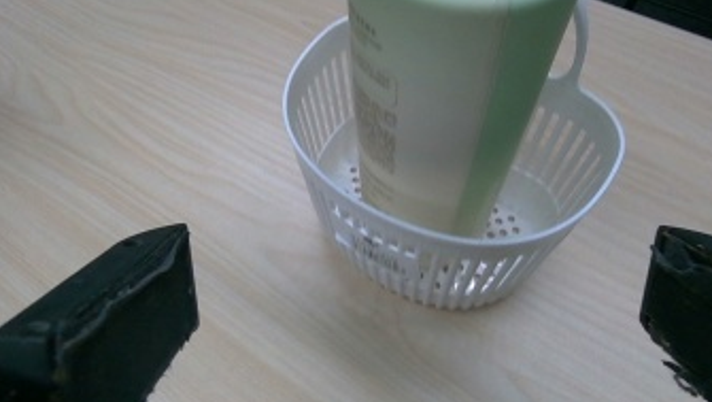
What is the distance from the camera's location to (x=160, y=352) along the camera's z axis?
7.6 centimetres

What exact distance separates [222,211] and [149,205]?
0.166 feet

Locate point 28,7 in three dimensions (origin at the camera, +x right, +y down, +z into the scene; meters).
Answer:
(-0.301, -0.178, 0.441)

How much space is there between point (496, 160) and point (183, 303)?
147 millimetres

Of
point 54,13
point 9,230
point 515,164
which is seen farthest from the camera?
point 54,13

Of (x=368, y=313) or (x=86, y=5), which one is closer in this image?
(x=368, y=313)

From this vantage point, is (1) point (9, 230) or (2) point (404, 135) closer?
(2) point (404, 135)

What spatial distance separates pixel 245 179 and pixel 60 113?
0.167 meters

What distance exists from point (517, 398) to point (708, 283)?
0.198 metres

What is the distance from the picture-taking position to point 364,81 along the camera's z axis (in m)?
0.175

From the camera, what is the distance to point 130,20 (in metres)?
0.424

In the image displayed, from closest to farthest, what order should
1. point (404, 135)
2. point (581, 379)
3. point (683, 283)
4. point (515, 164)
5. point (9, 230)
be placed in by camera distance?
point (683, 283) < point (404, 135) < point (581, 379) < point (515, 164) < point (9, 230)

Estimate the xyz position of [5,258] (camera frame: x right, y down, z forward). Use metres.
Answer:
(-0.223, 0.037, 0.303)

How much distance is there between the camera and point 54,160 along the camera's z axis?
34.3 cm

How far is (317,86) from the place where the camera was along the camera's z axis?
26.0 centimetres

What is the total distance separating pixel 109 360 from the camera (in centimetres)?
6.4

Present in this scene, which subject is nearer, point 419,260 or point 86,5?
point 419,260

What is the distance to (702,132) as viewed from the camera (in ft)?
1.071

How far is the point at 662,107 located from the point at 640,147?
0.047 metres

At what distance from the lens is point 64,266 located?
0.976 ft

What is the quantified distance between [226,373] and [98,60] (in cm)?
29.3

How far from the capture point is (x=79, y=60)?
39.9 centimetres

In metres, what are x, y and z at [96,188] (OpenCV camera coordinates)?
(-0.179, -0.009, 0.328)
